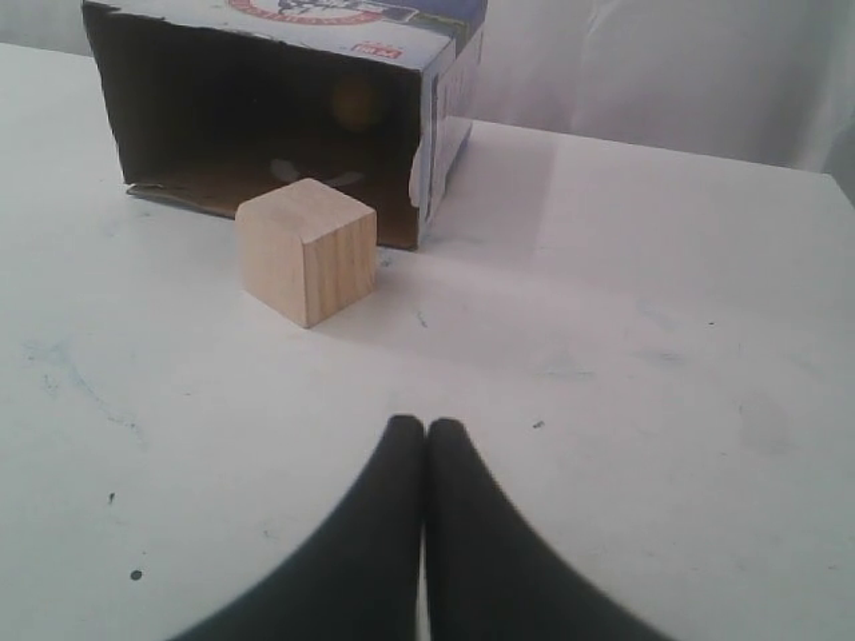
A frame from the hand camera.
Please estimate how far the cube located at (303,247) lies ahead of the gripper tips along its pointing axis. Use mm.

250 millimeters or so.

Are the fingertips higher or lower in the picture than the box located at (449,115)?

In the picture, the fingertips appear lower than the box located at (449,115).

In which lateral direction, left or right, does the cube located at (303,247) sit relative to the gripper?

Left, judging by the image.

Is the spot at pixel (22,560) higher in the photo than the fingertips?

No.

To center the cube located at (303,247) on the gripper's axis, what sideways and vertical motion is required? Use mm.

Move the gripper 64 millimeters left and 32 millimeters down.

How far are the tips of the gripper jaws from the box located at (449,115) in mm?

roughly 422 millimeters

